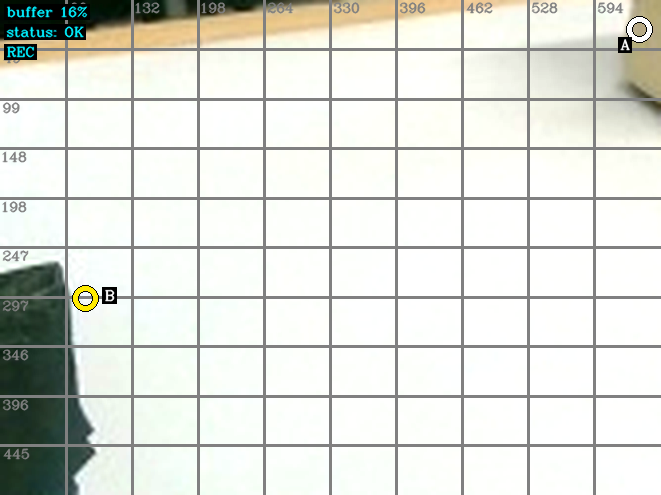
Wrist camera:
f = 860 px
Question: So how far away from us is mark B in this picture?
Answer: Depth: 275 mm.

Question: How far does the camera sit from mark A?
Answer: 375 mm or so.

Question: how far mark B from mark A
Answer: Somewhere around 262 mm.

